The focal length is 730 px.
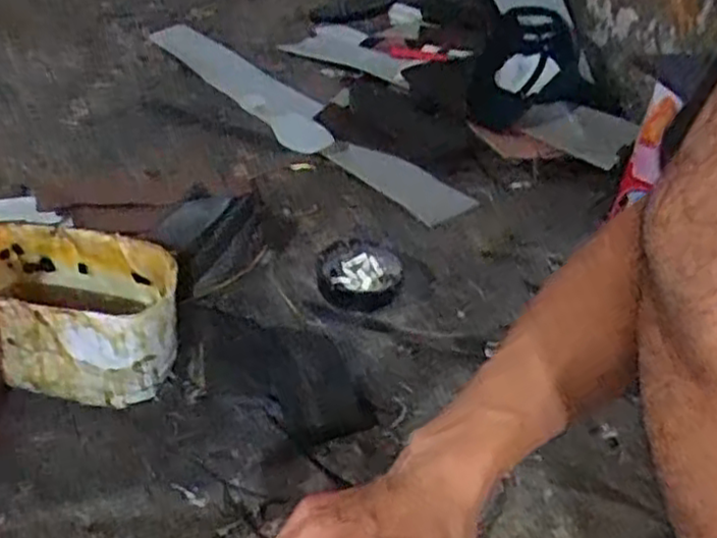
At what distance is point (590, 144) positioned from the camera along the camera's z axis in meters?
1.078

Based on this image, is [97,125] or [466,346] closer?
[466,346]

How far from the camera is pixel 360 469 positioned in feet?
2.145

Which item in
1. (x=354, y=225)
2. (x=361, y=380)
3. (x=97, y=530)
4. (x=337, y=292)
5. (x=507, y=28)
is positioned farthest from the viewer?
(x=507, y=28)

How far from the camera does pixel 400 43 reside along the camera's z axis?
135.8 centimetres

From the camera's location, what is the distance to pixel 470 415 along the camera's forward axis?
412 mm

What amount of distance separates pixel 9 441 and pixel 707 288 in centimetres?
60.8

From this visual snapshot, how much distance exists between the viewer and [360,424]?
0.692 metres

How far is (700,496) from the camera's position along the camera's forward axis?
0.964ft

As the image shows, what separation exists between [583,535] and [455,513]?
0.980ft

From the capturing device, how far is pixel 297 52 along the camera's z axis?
1281 millimetres

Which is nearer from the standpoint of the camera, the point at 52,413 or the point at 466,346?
the point at 52,413

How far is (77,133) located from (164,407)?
1.782 ft

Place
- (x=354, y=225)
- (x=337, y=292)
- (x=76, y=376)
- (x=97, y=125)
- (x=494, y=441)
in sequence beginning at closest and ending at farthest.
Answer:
(x=494, y=441)
(x=76, y=376)
(x=337, y=292)
(x=354, y=225)
(x=97, y=125)

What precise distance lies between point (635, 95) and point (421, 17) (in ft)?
1.757

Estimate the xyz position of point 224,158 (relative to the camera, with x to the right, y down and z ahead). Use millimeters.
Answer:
(-186, -154, 1005)

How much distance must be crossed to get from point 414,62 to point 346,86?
127 millimetres

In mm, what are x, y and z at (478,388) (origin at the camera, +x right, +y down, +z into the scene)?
(69, 69, 426)

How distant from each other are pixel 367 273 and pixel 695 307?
62.6 centimetres

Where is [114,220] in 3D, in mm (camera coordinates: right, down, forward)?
(-316, -63, 927)

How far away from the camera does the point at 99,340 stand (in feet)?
2.019

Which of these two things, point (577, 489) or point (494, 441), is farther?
point (577, 489)

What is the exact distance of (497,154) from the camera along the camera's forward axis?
106.8 centimetres
